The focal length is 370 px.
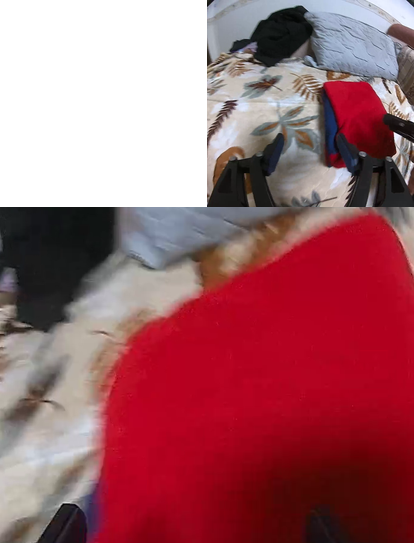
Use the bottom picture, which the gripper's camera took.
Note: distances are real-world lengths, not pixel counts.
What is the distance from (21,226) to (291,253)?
17.94 inches

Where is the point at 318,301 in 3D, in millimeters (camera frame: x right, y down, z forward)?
(60, -40, 191)

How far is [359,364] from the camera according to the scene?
15.8 cm

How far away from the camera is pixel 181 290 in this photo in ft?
1.142

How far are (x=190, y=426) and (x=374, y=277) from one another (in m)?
0.126

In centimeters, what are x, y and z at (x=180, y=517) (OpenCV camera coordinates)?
(-1.2, 6.4, 15.8)

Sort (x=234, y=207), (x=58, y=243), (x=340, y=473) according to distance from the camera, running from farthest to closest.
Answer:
1. (x=58, y=243)
2. (x=234, y=207)
3. (x=340, y=473)

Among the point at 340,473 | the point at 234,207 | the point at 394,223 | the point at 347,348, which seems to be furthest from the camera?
the point at 234,207

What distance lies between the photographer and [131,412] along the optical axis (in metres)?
0.214

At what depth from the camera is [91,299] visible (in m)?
0.453

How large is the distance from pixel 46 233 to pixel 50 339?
162 mm

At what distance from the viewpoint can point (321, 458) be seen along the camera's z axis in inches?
5.69

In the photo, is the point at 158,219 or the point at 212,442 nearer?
the point at 212,442

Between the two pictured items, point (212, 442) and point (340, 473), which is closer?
point (340, 473)

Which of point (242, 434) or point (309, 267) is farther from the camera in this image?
point (309, 267)

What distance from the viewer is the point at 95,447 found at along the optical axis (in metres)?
0.286

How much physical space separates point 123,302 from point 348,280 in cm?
27.2

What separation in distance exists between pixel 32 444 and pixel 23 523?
0.287ft

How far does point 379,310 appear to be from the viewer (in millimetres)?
167

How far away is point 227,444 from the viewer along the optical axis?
0.168 meters

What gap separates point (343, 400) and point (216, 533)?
0.261 feet

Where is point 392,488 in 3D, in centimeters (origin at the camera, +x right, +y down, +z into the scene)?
(7.2, 4.2, 12.4)

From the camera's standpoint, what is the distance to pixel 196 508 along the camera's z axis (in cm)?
15.7
